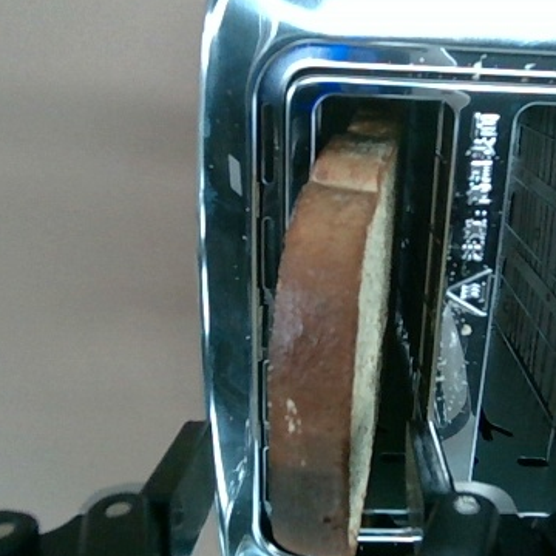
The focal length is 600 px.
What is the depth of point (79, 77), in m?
0.328
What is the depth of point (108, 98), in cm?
33.1
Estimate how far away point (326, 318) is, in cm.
12.5
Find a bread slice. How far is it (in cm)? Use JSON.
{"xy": [332, 286], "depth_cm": 12.5}
